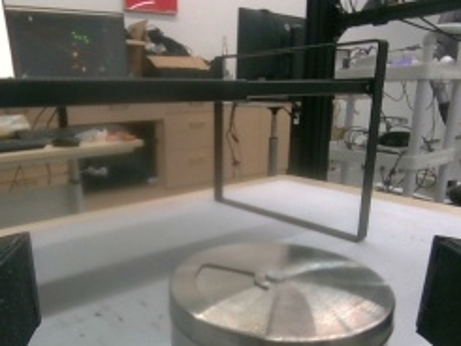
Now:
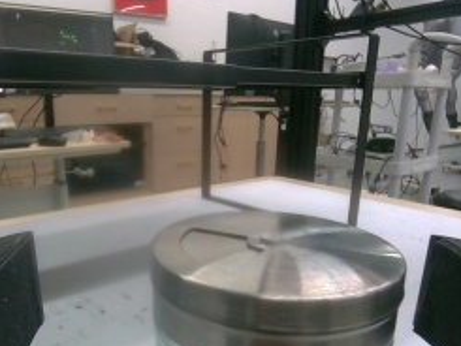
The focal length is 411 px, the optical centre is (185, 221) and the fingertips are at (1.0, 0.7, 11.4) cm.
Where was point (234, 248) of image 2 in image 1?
[242, 285]
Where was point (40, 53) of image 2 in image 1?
[53, 81]
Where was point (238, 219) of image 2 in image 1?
[246, 253]
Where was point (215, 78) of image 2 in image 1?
[225, 92]
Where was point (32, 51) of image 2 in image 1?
[45, 80]
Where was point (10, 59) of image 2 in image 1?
[23, 88]
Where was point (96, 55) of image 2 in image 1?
[111, 79]
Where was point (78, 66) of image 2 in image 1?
[90, 91]
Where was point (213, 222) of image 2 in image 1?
[224, 257]
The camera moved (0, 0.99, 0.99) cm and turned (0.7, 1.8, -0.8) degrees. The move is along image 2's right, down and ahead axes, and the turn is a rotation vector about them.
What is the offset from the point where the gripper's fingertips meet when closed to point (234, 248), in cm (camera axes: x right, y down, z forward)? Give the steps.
Same point in image 1: (242, 285)
Lens distortion: small
Without the rotation = (242, 285) rotated by (-0.7, -1.8, 0.8) degrees = (228, 291)
Parallax in y = 291 - 248 = 43 px
Pixels from centre = 291 - 221 = 70 px
Depth = (focal length * move down - pixels from centre * move ahead) / parallax = (411 * 0.99 - 70 * 0.99) / 43 = (406.89 - 69.3) / 43 = 337.59 / 43 = 7.9 cm
Right of the camera = (x - centre x) * depth / focal length = (234 - 185) * 7.9 / 411 = 0.9 cm
Down from the camera = (y - centre y) * depth / focal length = (248 - 221) * 7.9 / 411 = 0.5 cm
From the fingertips = (right, down, depth) - fingertips = (0.9, 0.5, 7.9) - (1.0, 0.7, 11.4) = (-0.1, -0.2, -3.5) cm
Would closing now pinch that exact spot? maybe
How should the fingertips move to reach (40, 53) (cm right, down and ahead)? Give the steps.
Same point in image 1: (53, 81)
Lens distortion: small
Without the rotation = (53, 81) rotated by (-0.7, -1.8, 0.8) degrees = (41, 83)
Parallax in y = 83 - 53 = 30 px
Pixels from centre = 83 - 221 = -138 px
Depth = (focal length * move down - pixels from centre * move ahead) / parallax = (411 * 0.99 - (-138) * 0.99) / 30 = (406.89 - (-136.62)) / 30 = 543.51 / 30 = 18.1 cm
Right of the camera = (x - centre x) * depth / focal length = (40 - 185) * 18.1 / 411 = -6.4 cm
Down from the camera = (y - centre y) * depth / focal length = (53 - 221) * 18.1 / 411 = -7.4 cm
From the fingertips = (right, down, depth) - fingertips = (-6.4, -7.4, 18.1) - (1.0, 0.7, 11.4) = (-7.4, -8.1, 6.7) cm
Would closing now pinch that exact spot? no
